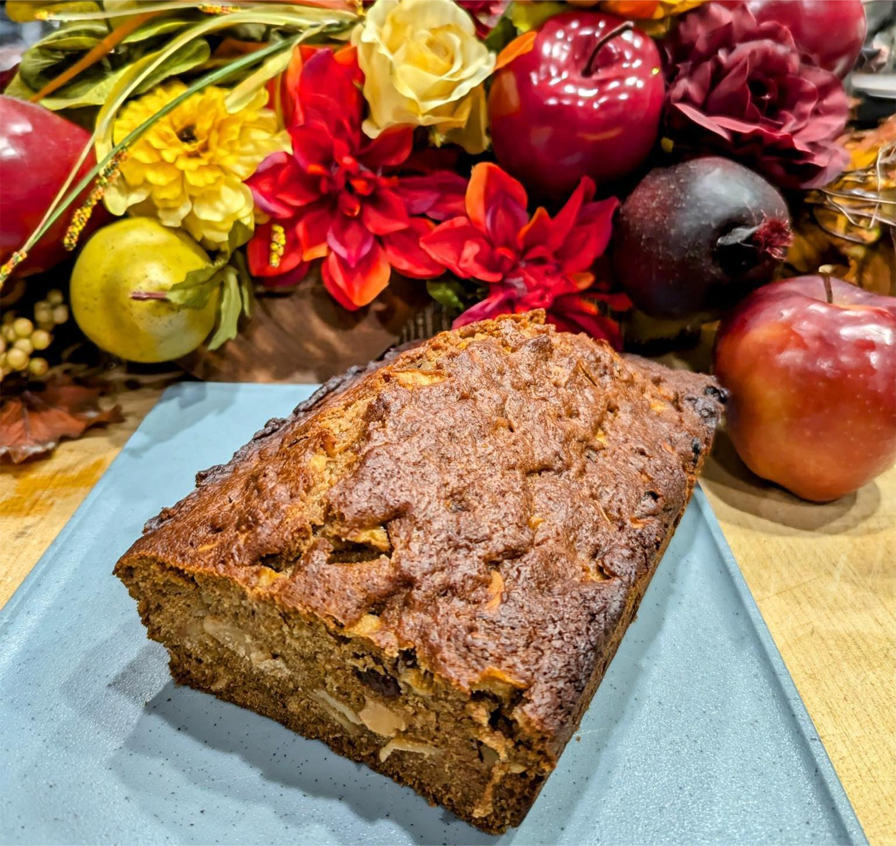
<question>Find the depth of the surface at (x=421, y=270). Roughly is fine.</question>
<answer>about 45 cm</answer>
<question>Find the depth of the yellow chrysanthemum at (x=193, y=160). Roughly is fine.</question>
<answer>about 41 cm</answer>
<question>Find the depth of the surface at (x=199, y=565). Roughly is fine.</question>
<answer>about 31 cm</answer>
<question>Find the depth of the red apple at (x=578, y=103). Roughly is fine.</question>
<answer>about 40 cm</answer>
